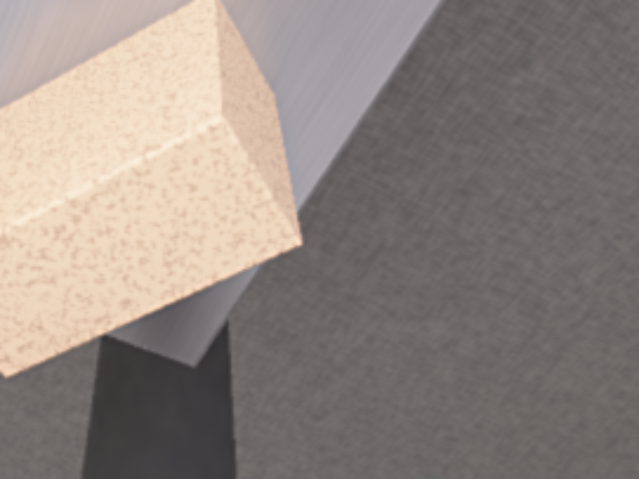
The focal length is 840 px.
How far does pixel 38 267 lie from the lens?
0.152m

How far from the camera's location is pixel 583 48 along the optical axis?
1238 millimetres

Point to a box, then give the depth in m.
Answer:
[112, 192], 0.145 m

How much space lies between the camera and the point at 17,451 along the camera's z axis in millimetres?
1567

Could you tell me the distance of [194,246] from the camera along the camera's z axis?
154mm

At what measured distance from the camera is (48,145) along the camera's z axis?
167mm
